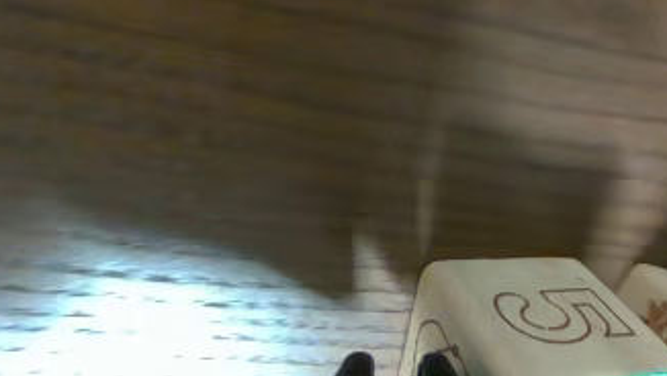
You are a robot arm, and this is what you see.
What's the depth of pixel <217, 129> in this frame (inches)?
3.5 in
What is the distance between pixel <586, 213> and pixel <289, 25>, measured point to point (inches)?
2.4 in
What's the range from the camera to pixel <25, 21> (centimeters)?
7.9 cm
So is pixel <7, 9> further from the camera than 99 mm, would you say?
Nope
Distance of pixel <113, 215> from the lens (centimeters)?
9.2 cm
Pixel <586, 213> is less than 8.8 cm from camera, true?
Nope
